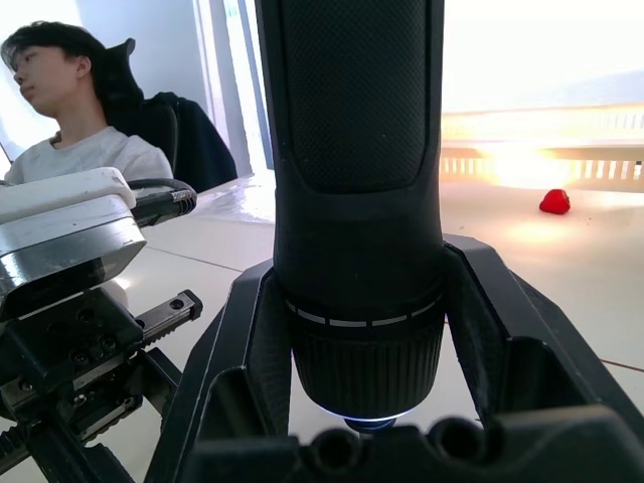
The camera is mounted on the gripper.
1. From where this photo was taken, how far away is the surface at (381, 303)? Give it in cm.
7.7 cm
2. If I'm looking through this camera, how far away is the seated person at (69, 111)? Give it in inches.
37.0 in
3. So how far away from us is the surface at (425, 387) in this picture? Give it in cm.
9.6 cm
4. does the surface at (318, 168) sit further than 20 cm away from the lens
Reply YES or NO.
NO
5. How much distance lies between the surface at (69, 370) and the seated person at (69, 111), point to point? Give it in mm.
1042 mm
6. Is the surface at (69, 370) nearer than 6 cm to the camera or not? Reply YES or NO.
NO
